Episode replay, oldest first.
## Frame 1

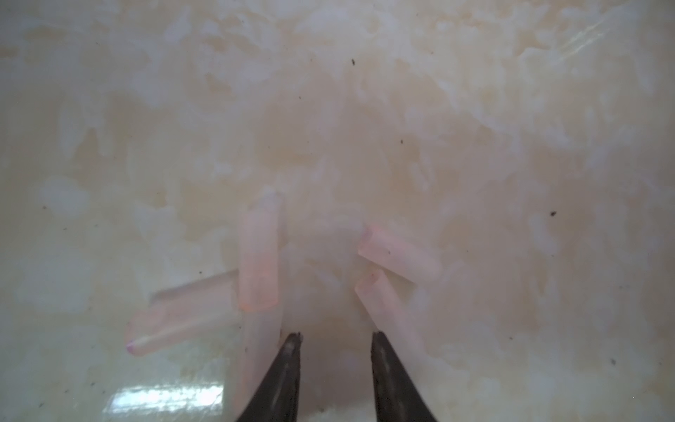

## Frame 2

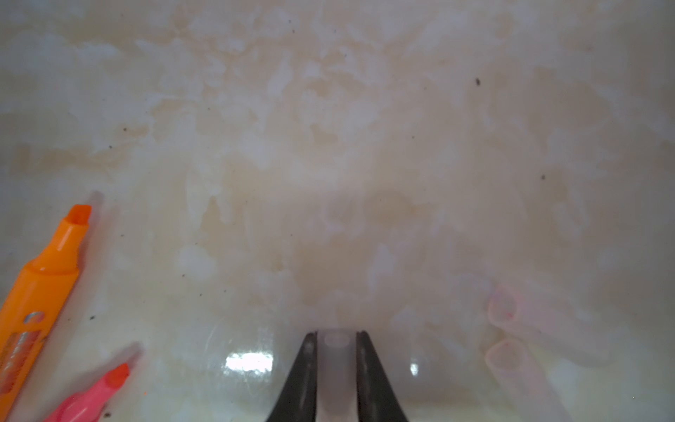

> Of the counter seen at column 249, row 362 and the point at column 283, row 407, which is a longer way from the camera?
Ranking the counter seen at column 249, row 362 and the point at column 283, row 407 by depth, the farther comes out as the counter seen at column 249, row 362.
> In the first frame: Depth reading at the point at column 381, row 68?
The point at column 381, row 68 is at a depth of 0.123 m.
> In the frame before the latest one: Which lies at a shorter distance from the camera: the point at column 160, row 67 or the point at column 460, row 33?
Of the point at column 460, row 33 and the point at column 160, row 67, the one nearer the lens is the point at column 160, row 67.
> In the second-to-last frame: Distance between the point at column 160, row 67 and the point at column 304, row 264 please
Measured point to point, the point at column 160, row 67 and the point at column 304, row 264 are 0.103 m apart.
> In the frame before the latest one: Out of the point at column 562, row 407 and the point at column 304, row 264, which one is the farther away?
Of the point at column 562, row 407 and the point at column 304, row 264, the more distant from the viewpoint is the point at column 562, row 407.
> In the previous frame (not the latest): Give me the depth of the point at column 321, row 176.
The range from the camera to the point at column 321, row 176 is 0.112 m.
